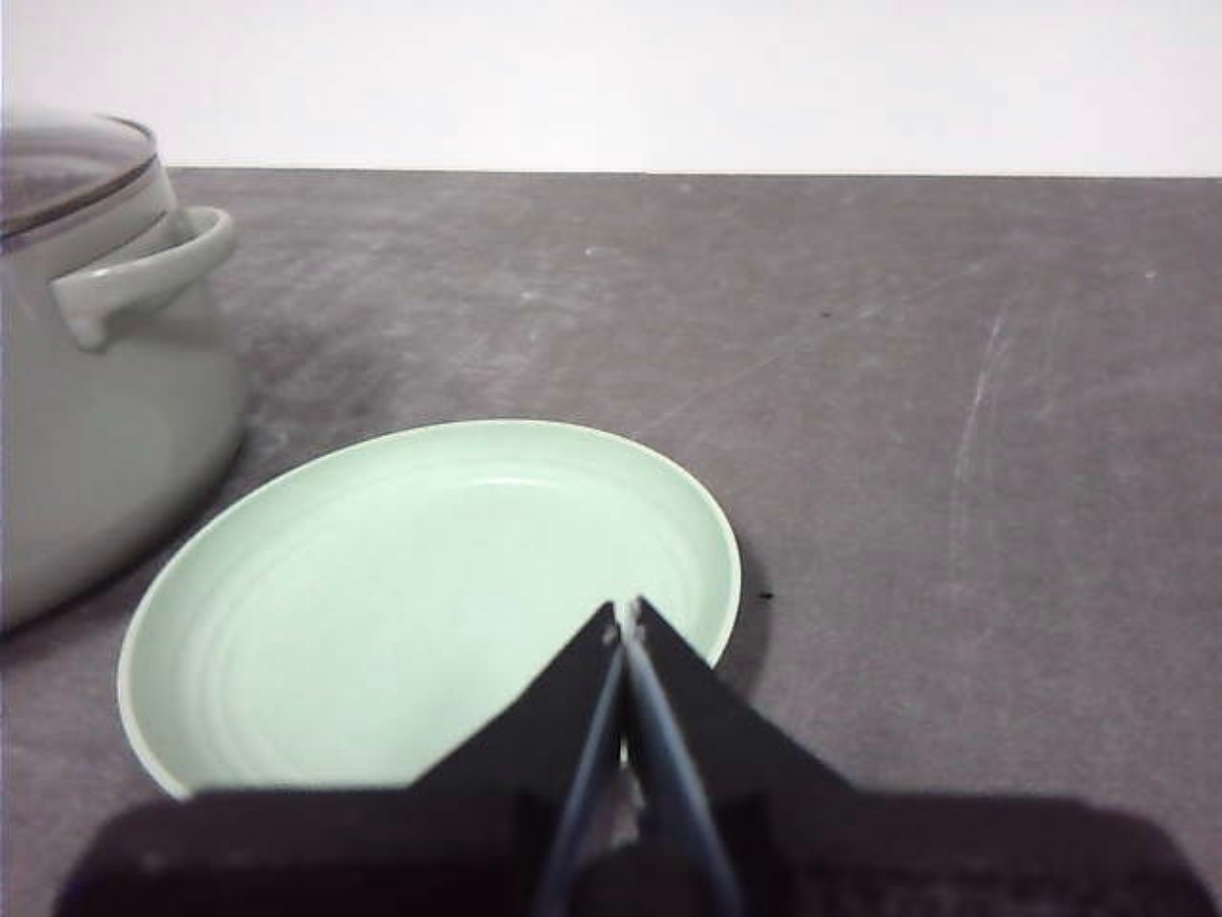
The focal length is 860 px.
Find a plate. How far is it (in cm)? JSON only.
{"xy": [340, 629], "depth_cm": 30.3}
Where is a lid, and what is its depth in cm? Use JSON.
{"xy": [65, 161], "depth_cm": 40.3}
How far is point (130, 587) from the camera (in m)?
0.34
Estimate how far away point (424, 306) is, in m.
0.56
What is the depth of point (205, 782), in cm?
24.1
